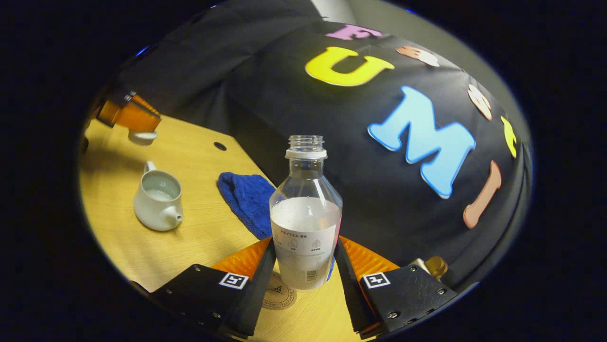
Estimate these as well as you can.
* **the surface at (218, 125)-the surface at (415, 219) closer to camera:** The surface at (415, 219)
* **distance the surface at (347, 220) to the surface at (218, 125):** 89.3 cm
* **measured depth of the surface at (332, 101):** 50.8 cm
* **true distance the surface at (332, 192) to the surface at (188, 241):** 22.6 cm
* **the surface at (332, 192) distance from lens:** 11.2 cm
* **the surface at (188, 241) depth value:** 15.6 cm
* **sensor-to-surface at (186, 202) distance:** 22.3 cm
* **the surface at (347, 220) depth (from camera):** 46.5 cm
